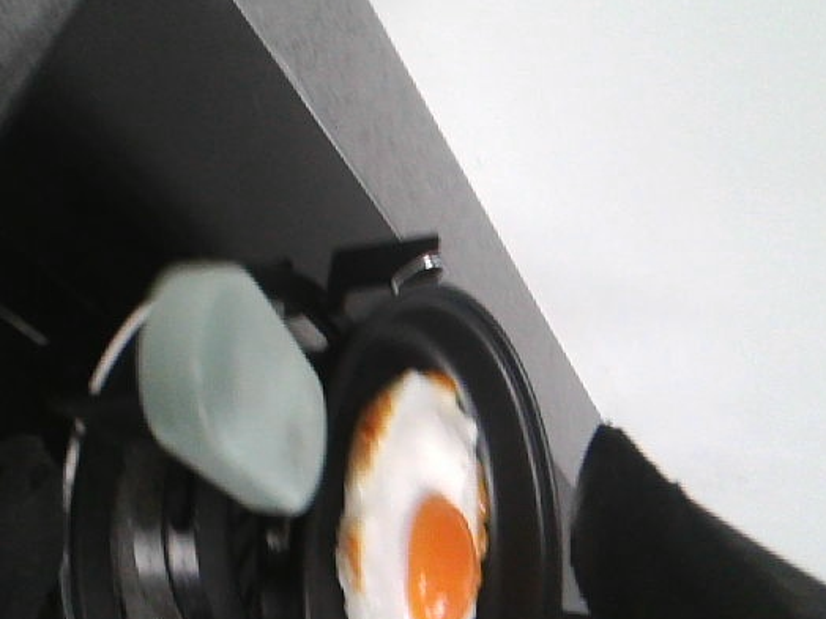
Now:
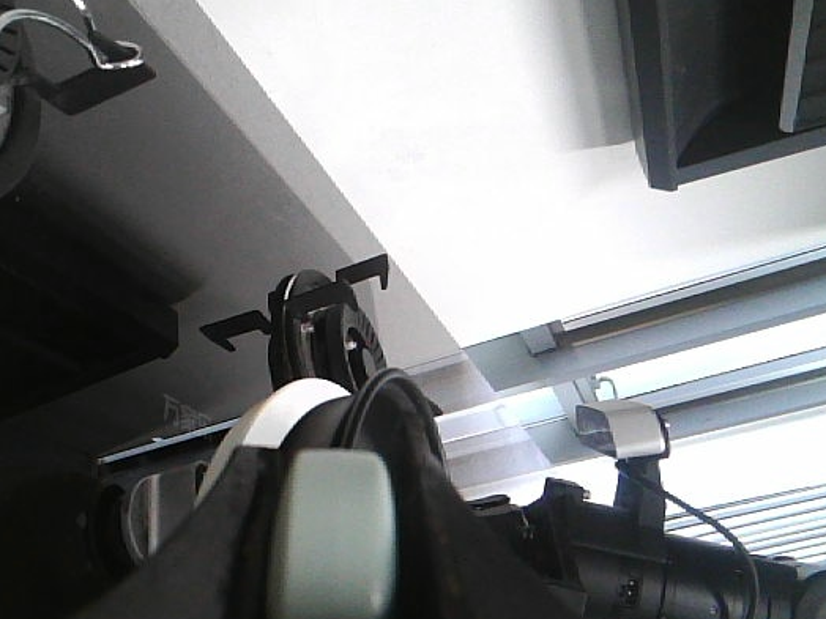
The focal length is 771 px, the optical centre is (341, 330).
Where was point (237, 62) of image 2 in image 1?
[568, 368]
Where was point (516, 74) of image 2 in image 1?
out of view
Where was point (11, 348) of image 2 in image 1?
out of view
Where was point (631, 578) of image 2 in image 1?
out of view
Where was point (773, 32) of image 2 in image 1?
out of view
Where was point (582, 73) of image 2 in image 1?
out of view
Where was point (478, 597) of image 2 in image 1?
on the gripper
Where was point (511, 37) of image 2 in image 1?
out of view
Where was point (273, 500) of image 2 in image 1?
on the gripper
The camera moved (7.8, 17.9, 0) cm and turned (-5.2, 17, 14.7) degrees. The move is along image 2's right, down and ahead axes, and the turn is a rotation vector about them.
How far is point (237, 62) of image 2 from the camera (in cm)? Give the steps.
In image 1: (568, 368)
Lens distortion: small
Without the rotation = (568, 368) rotated by (5.2, -17, -14.7) degrees = (329, 270)
Parallax in y = 270 - 62 = 208 px
Pixels from centre = 270 - 330 = -60 px
Depth = (focal length · move down - pixels from centre · move ahead) / parallax = (771 · 17.9 - (-60) · 0) / 208 = (13800.9 - 0) / 208 = 13800.9 / 208 = 66.4 cm
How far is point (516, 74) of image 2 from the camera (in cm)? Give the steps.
In image 1: out of view, so can't triangulate
Estimated depth ≈ 73.0 cm
